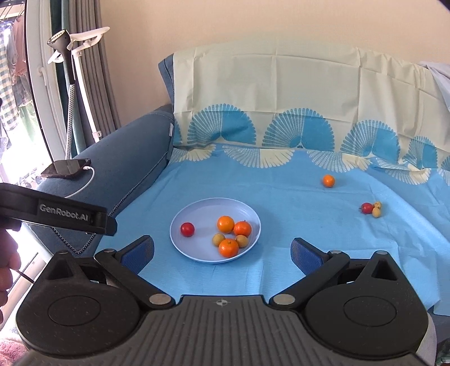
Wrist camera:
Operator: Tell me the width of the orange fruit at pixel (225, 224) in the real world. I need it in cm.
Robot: About 3.7 cm.
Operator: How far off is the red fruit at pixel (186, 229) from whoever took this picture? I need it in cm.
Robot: Its depth is about 44.1 cm.
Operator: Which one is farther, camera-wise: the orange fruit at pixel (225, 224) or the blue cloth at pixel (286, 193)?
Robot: That's the blue cloth.
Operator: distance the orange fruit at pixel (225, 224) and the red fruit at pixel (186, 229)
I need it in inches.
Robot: Somewhere around 3.3 in.
